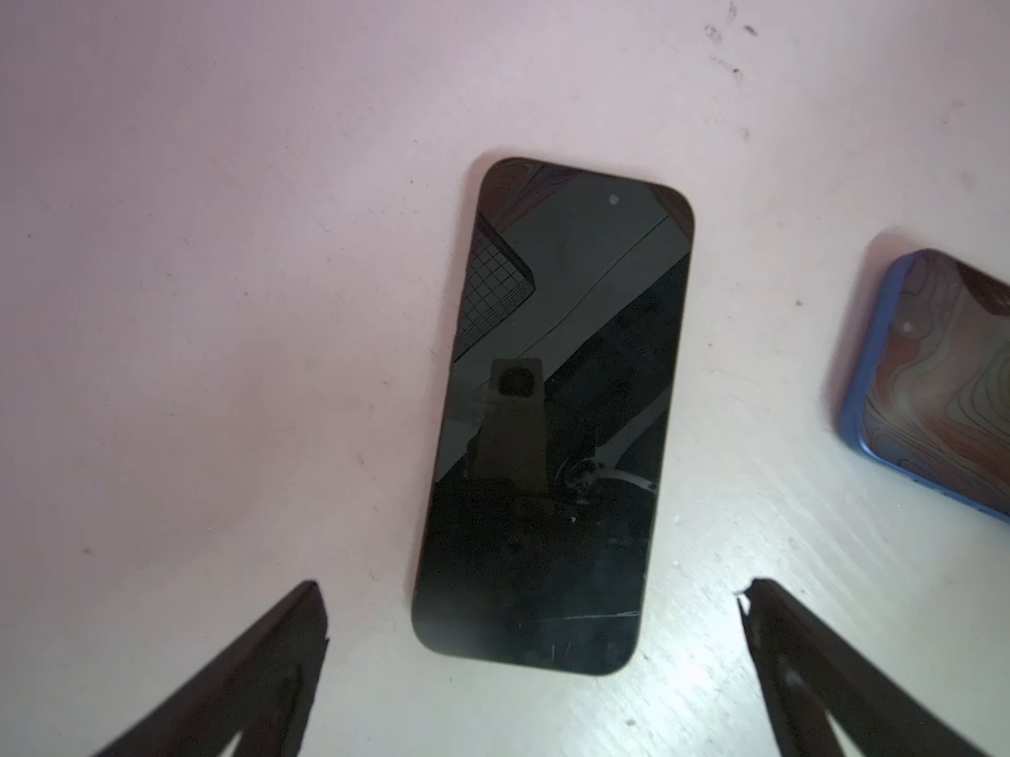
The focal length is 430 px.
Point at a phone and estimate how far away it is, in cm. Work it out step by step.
Pixel: (548, 470)
Edge pixels: (445, 401), (665, 432)
Span in pixels = √((665 - 445)² + (432 - 401)²) = 222 px
Real span ≈ 7.2 cm
Depth = focal length · real span / span in pixels = 430 · 7.2 / 222 = 13.9 cm
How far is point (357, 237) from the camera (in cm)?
14.4
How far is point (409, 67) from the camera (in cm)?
15.0
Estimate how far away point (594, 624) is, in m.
0.137
